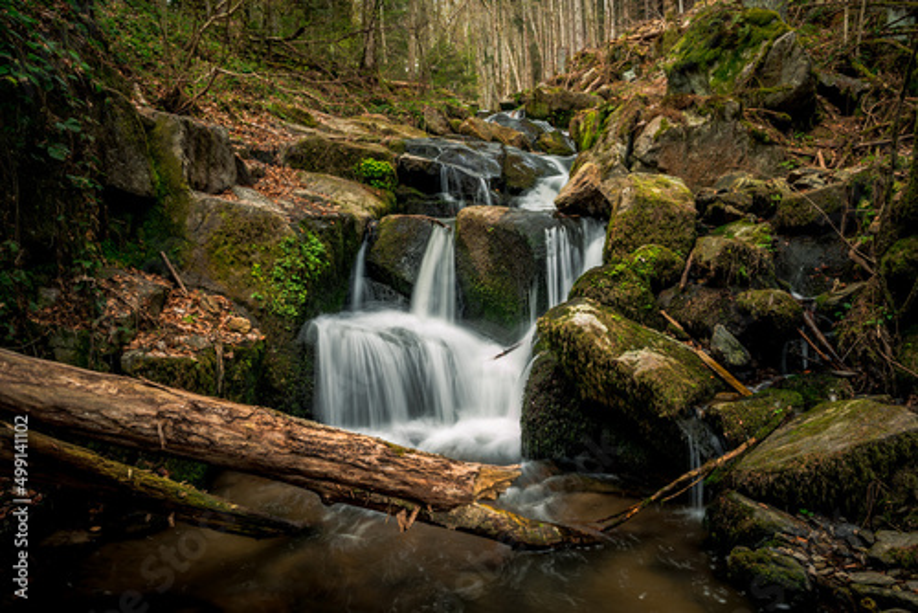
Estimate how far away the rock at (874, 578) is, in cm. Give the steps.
Opposite edges: (847, 576), (896, 580)
Physical span ~ 32.2 cm
Span in pixels = sqrt((896 - 847)**2 + (580 - 576)**2) = 49 px
Focal length ~ 450 px
Distance from the camera = focal length * physical span / span in pixels = 450 * 32.2 / 49 = 295.7 cm
